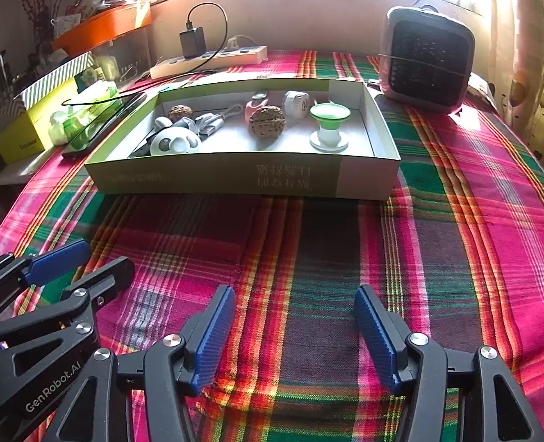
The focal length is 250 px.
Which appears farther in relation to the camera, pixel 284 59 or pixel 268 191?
pixel 284 59

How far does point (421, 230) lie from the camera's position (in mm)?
143

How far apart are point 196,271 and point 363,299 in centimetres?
9.2

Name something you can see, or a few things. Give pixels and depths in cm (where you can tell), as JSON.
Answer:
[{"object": "cable", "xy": [216, 120]}, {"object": "small white roll", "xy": [296, 103], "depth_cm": 22.0}, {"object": "white round gadget", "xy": [173, 143], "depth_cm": 18.5}, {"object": "power strip", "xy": [240, 57], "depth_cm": 40.1}, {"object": "plaid cloth", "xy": [479, 247], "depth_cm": 12.9}, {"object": "green-topped stand", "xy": [329, 124], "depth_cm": 18.5}]

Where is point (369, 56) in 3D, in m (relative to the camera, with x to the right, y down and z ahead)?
(0.213, -0.379, 0.454)

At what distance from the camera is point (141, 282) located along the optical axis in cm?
13.7

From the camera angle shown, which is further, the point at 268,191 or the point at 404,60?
the point at 404,60

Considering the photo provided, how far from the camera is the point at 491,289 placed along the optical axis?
4.24 inches

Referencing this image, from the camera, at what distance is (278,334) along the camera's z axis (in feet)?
0.371

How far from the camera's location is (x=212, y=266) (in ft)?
0.462

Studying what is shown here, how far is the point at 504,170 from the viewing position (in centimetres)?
17.9

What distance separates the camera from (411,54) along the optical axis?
21.1 centimetres

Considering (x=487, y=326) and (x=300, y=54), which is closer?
(x=487, y=326)

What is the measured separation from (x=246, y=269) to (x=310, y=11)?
0.598 m

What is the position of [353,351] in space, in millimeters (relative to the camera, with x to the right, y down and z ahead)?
(38, 62, 103)

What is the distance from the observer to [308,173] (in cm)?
14.8

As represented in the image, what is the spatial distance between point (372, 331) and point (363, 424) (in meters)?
0.048

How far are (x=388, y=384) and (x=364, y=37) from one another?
2.106 feet
